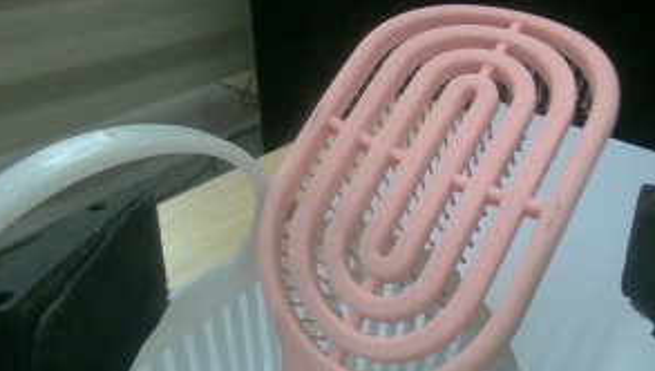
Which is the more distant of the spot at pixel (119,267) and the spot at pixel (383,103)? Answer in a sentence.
From the camera's viewpoint, the farther of the spot at pixel (119,267) and the spot at pixel (383,103) is the spot at pixel (383,103).
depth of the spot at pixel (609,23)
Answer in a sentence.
As far as I can tell, the spot at pixel (609,23) is 31.2 inches from the camera.
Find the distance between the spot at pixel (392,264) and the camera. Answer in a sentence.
The spot at pixel (392,264) is at a depth of 4.7 inches.
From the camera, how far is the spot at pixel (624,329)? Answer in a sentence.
Measured from the camera, the spot at pixel (624,329) is 9.3 inches away.
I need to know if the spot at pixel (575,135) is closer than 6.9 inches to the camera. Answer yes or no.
no
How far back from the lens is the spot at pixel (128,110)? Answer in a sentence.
The depth of the spot at pixel (128,110) is 53.5 inches.
